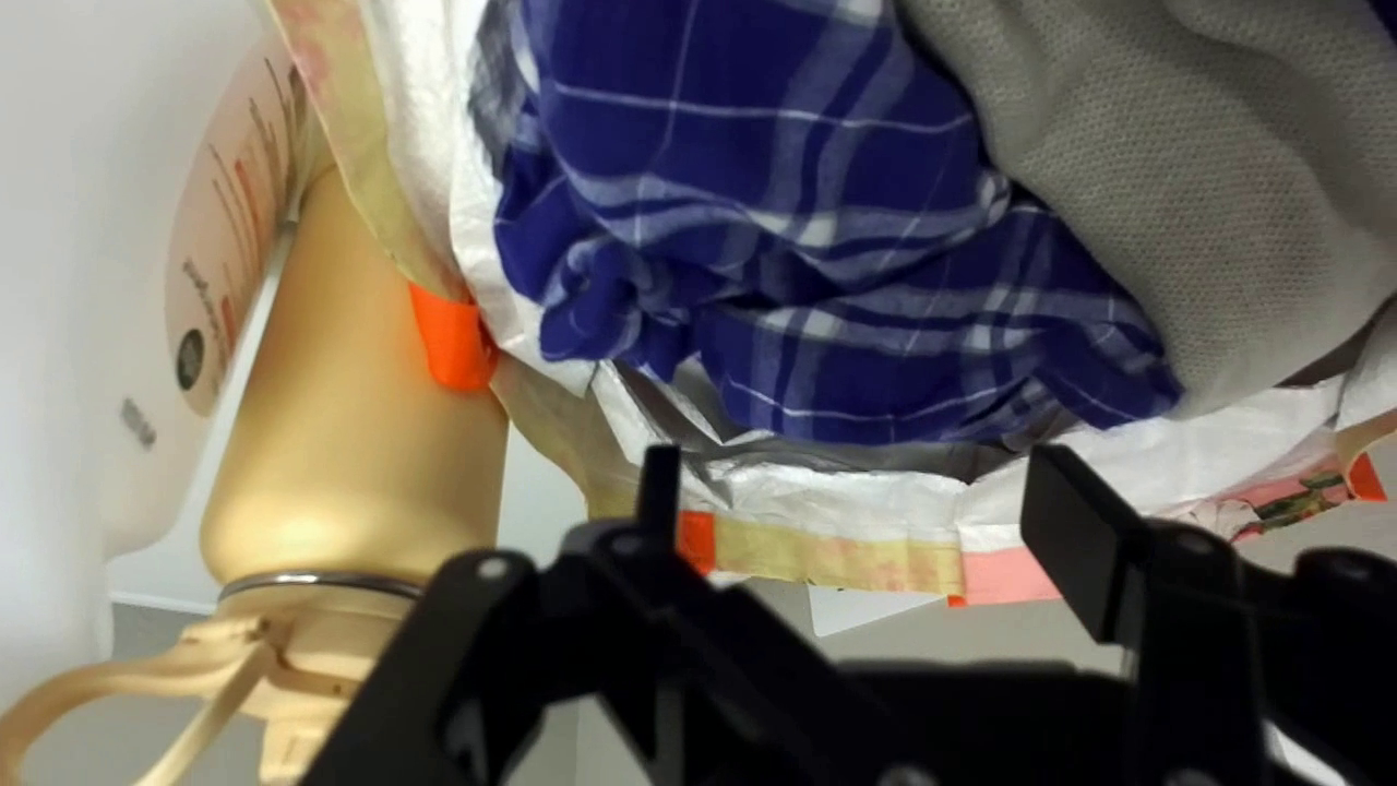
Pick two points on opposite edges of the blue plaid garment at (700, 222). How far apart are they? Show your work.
Real span ≈ 15.4 cm
Opposite edges: (497, 222), (1060, 222)
Span in the image = 1060 − 497 = 563 px
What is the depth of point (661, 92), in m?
0.169
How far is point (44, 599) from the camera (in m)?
0.185
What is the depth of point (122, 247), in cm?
19.9
